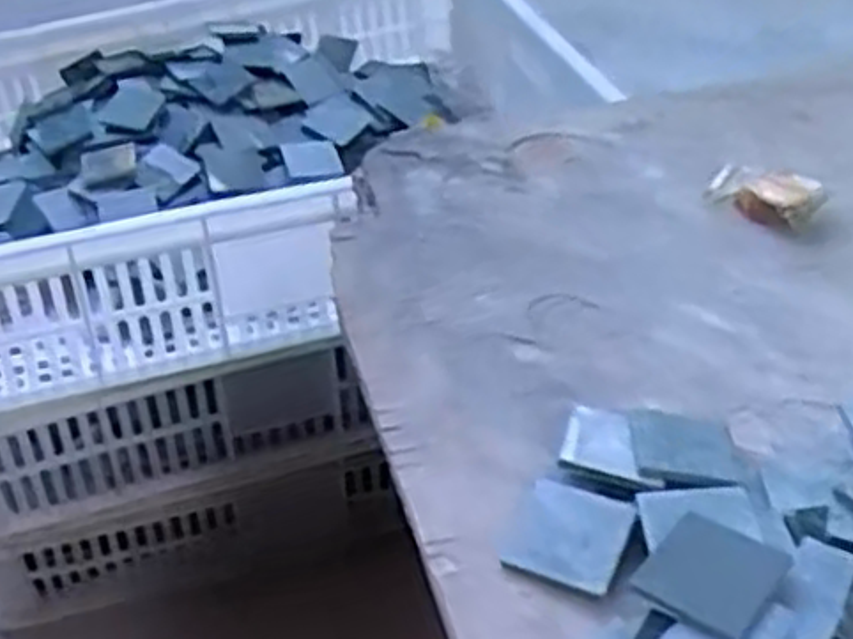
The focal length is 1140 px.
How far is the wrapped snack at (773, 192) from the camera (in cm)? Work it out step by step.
Endpoints: (706, 188), (820, 206)
Real span ≈ 7.6 cm
Apparent span = √((820 - 706)² + (206 - 188)²) = 115 px
Distance = focal length · real span / apparent span = 1140 · 7.6 / 115 = 75.3 cm
